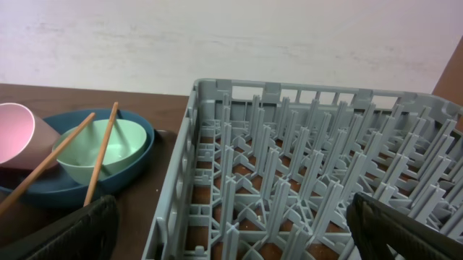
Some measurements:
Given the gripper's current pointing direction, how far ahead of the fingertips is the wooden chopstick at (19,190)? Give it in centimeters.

11.3 cm

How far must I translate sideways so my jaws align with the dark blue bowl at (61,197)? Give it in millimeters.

184 mm left

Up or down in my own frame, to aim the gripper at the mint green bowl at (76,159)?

Down

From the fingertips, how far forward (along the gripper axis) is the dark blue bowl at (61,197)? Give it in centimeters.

12.8 cm

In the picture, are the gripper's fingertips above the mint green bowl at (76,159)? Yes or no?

No

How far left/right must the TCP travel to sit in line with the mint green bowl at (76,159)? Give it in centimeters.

22.5 cm left

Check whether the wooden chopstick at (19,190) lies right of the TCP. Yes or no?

No

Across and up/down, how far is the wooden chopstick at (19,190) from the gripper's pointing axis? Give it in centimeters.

21.1 cm left / 8.2 cm down

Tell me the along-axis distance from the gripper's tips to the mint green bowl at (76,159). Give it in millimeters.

217 mm

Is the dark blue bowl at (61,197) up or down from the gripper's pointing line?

Down

